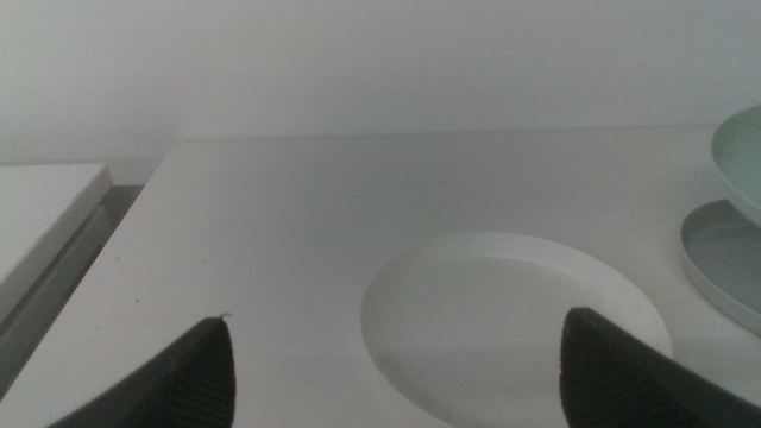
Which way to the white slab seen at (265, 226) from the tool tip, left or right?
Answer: left
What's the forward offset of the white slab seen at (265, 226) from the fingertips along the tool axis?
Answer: about 34 centimeters
